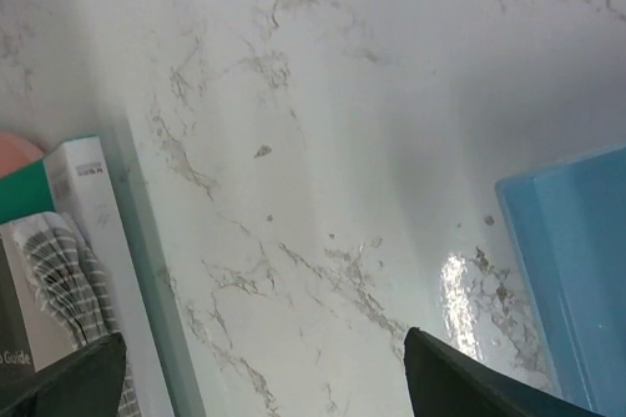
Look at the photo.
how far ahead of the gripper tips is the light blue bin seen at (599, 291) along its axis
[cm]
~4.9 cm
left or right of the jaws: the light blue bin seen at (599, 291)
right
